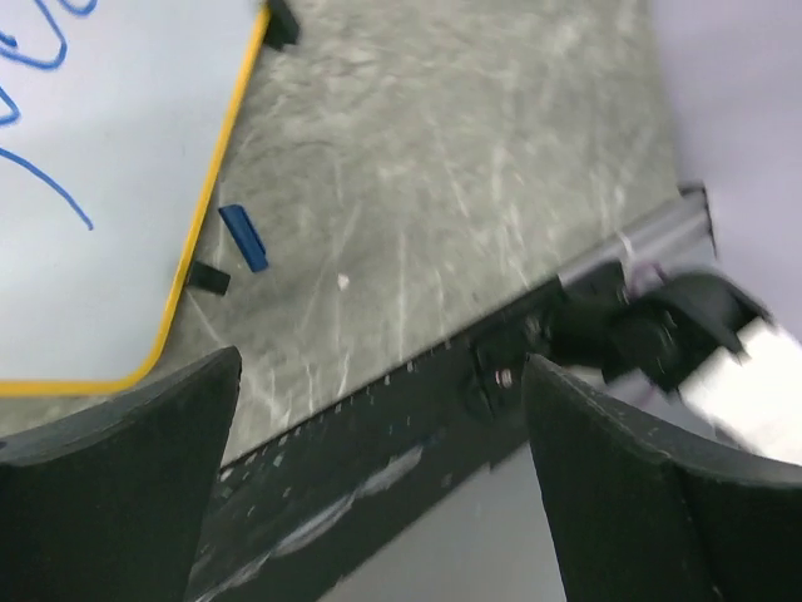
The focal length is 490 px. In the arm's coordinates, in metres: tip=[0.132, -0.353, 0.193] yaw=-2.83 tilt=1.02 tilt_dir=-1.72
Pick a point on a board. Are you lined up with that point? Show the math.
Board: at (120, 93)
Where the gripper would land if it went straight down: (222, 329)
Error right in the image: about -0.060 m
Error up in the image: about 0.102 m
Image right, in the arm's axes = (cos(yaw), sin(yaw)) = (cos(-2.83), sin(-2.83)) = (-0.952, -0.307)
Image up, in the arm's axes = (-sin(yaw), cos(yaw)) = (0.307, -0.952)
Move = error right * image right + error up * image up = -0.060 * (-0.952, -0.307) + 0.102 * (0.307, -0.952) = (0.088, -0.079) m
Goal = tip + move = (0.132, -0.353) + (0.088, -0.079) = (0.220, -0.432) m
Distance to move = sqrt(0.088^2 + (-0.079)^2) = 0.118 m
Lined up (within 0.02 m)? 0.118 >= 0.02, so no
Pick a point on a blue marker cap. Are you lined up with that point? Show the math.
Blue marker cap: at (234, 216)
Where the gripper would land if it went straight down: (222, 329)
Error right in the image: about 0.002 m
Error up in the image: about 0.065 m
Image right, in the arm's axes = (cos(yaw), sin(yaw)) = (cos(-2.83), sin(-2.83)) = (-0.952, -0.307)
Image up, in the arm's axes = (-sin(yaw), cos(yaw)) = (0.307, -0.952)
Move = error right * image right + error up * image up = 0.002 * (-0.952, -0.307) + 0.065 * (0.307, -0.952) = (0.018, -0.062) m
Goal = tip + move = (0.132, -0.353) + (0.018, -0.062) = (0.150, -0.415) m
Distance to move = sqrt(0.018^2 + (-0.062)^2) = 0.065 m
Lined up (within 0.02 m)? 0.065 >= 0.02, so no
